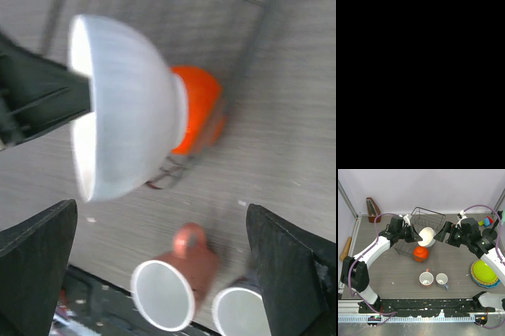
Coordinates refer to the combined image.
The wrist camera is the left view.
Prompt: How far away from the fingertips is the white bowl at column 129, row 107? (Unit: m) No need to be exact. Tell me briefly.
Response: Estimated at 0.06 meters.

